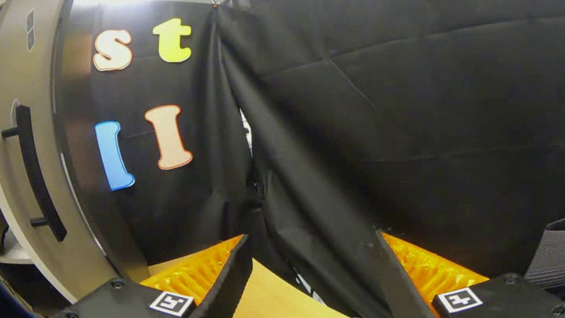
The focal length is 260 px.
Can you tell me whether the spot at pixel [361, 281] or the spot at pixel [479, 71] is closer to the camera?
Should be the spot at pixel [479, 71].
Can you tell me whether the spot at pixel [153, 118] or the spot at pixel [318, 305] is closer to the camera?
Should be the spot at pixel [318, 305].
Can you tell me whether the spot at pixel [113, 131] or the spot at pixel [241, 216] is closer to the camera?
Should be the spot at pixel [113, 131].
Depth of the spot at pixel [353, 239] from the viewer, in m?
The camera is 0.78 m from the spot at pixel [353, 239].
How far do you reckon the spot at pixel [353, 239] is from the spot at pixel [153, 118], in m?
Around 0.97 m, point to point.
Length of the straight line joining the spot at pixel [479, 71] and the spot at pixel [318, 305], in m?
Roughly 0.73 m in a straight line.
